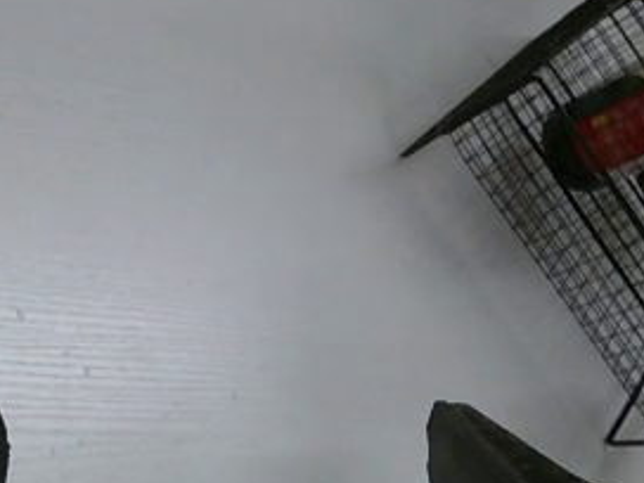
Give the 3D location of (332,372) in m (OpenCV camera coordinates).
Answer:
(0.005, 0.075, 0.523)

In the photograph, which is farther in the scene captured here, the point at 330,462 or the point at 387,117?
the point at 387,117

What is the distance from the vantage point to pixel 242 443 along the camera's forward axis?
0.471 meters

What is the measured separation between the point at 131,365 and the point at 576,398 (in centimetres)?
33.7

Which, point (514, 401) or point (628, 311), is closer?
point (514, 401)

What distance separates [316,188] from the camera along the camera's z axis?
0.568m

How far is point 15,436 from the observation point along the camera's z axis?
40.0cm

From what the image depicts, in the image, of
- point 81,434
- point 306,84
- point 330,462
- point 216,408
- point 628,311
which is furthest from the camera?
point 628,311

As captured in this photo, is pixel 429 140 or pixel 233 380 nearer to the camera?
pixel 233 380

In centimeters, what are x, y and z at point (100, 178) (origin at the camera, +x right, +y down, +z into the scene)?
(-11.5, -3.2, 47.7)

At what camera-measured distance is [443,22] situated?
710 millimetres

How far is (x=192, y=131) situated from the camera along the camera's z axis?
0.526 m

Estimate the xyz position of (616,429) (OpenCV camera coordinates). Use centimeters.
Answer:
(20.5, 13.2, 65.6)

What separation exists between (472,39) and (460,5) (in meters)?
0.028

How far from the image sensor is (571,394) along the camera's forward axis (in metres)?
0.644

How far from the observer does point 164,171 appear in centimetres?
50.3

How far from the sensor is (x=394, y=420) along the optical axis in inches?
21.24

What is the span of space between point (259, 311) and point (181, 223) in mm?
64

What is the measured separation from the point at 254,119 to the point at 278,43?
0.064 m

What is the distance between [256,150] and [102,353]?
16.7 centimetres

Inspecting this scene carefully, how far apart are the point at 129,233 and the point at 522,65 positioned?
0.289 m

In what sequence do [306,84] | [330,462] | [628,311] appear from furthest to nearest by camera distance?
1. [628,311]
2. [306,84]
3. [330,462]

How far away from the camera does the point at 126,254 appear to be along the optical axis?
1.542 feet
